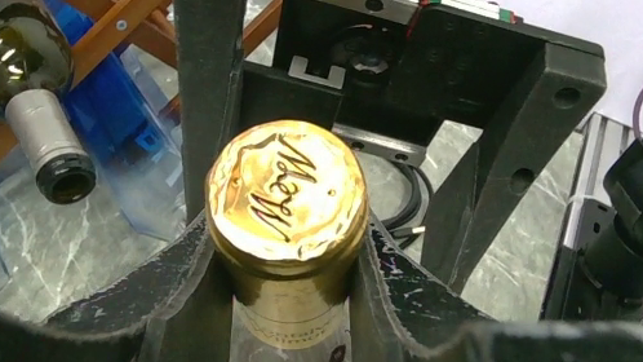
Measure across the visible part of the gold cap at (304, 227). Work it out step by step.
Physical span: about 2.7 cm
Edge pixels: (223, 257), (367, 205)
Apparent span = sqrt((367 - 223)^2 + (257 - 205)^2) = 153 px
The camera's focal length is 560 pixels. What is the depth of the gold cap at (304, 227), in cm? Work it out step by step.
Distance from the camera = focal length * physical span / apparent span = 560 * 2.7 / 153 = 9.9 cm
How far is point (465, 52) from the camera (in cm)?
18.0
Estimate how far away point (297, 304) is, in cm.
8.1
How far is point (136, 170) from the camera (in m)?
0.436
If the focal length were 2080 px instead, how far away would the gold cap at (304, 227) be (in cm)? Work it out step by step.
Distance from the camera = focal length * physical span / apparent span = 2080 * 2.7 / 153 = 36.7 cm
